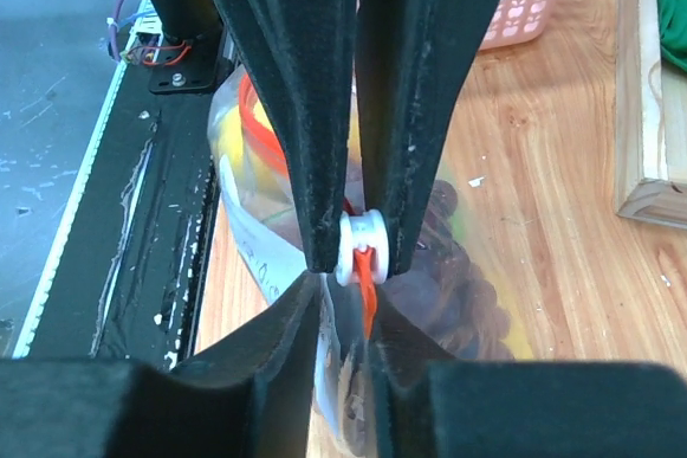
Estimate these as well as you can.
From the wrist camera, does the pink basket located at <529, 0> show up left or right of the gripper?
right
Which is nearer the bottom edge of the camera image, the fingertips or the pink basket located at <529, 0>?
the fingertips
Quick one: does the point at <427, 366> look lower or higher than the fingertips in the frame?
lower
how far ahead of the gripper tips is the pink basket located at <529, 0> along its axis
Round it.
0.33 m
